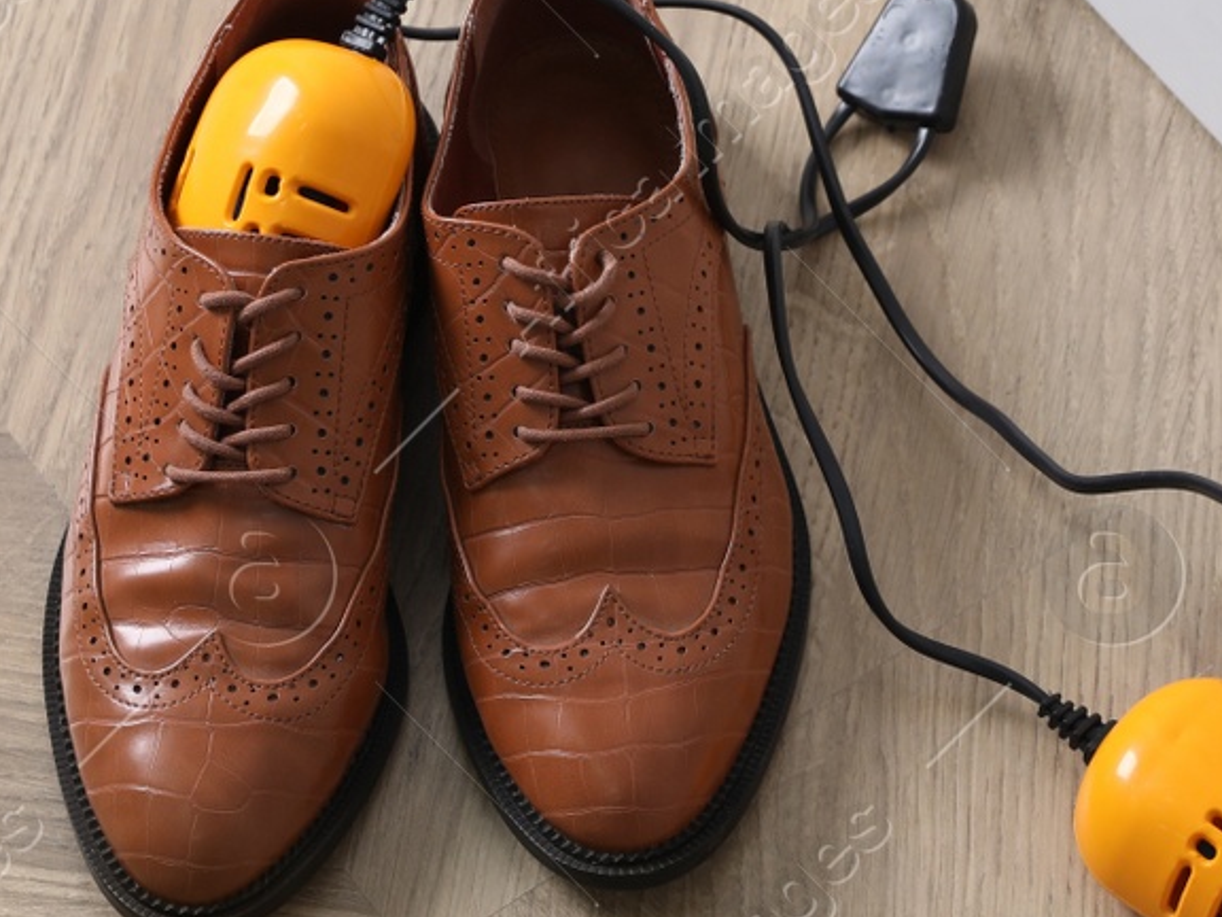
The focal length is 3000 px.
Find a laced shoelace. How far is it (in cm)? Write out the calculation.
Pixel: (236, 393)
Endpoints: (219, 480), (257, 293)
Apparent size = sqrt((257 - 219)^2 + (480 - 293)^2) = 191 px
True size: about 5.4 cm
Distance = focal length * true size / apparent size = 3000 * 5.4 / 191 = 84.8 cm
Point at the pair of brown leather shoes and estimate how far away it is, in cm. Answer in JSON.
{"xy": [535, 480], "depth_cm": 87.1}
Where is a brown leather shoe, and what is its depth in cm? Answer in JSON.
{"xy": [599, 440], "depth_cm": 86.6}
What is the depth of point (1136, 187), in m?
0.974
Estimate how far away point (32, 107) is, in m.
0.989
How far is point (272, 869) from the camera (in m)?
0.851
